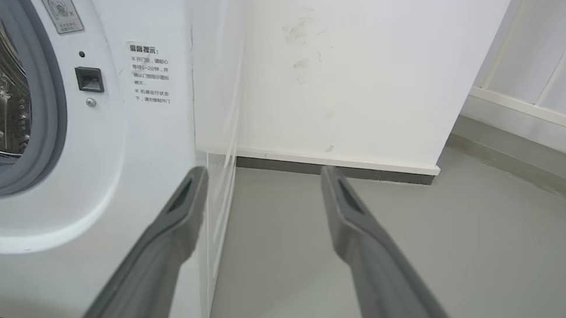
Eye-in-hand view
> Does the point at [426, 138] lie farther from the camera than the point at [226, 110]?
Yep
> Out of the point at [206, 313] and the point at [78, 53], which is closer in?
The point at [78, 53]
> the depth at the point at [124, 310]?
About 0.058 m
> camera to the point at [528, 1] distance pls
About 1.153 m
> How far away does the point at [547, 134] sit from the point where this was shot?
About 1.265 m
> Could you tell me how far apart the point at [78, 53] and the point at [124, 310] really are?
About 0.264 m
